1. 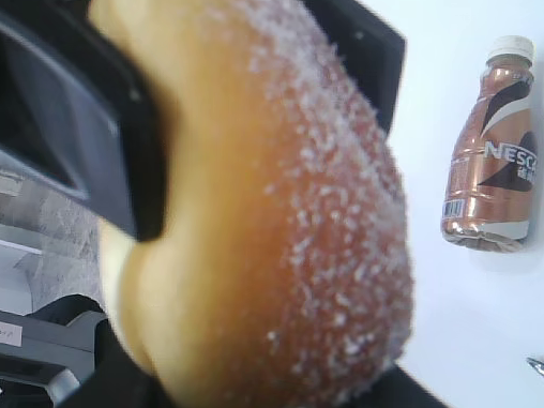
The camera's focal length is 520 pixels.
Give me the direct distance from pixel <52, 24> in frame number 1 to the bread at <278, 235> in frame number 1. About 45mm.
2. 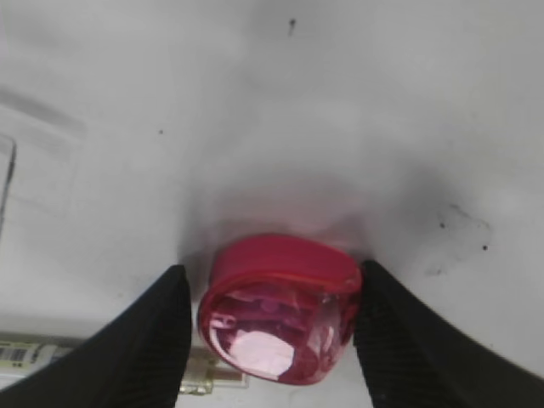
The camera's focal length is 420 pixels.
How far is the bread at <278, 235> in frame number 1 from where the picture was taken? It's about 70mm away.
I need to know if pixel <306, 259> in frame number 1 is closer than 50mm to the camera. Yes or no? No
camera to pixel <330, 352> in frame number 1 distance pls Roughly 76mm.
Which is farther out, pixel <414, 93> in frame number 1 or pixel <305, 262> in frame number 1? Pixel <414, 93> in frame number 1, it's more distant.
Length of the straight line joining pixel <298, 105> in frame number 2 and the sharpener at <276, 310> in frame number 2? 51mm or so.
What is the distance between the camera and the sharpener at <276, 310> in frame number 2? That's 105mm.
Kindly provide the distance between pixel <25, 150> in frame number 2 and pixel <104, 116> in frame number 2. It's about 24mm.
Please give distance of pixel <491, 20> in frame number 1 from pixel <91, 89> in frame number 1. About 513mm.
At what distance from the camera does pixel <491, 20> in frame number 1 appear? Its depth is about 503mm.
